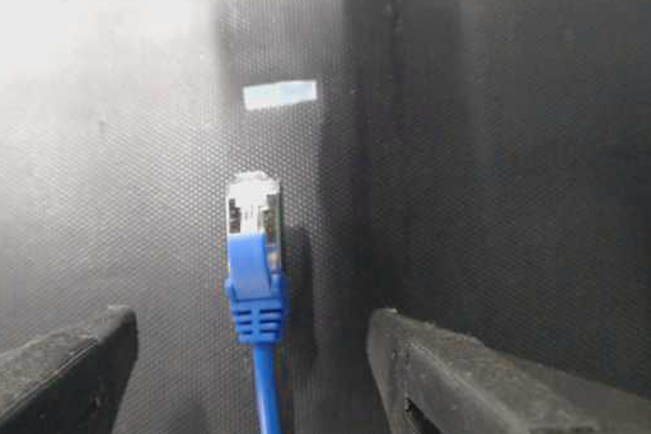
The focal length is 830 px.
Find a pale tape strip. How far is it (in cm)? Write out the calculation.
Location: (281, 96)
Edges: (243, 99), (317, 89)
Span in the image = √((317 − 243)² + (99 − 89)²) = 75 px
True span ≈ 1.8 cm
Depth = focal length × true span ÷ span in the image = 830 × 1.8 ÷ 75 = 19.9 cm
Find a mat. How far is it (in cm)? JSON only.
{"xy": [34, 237], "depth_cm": 19.9}
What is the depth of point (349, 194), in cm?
18.9
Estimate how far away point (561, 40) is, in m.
0.189
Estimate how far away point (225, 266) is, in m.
0.190
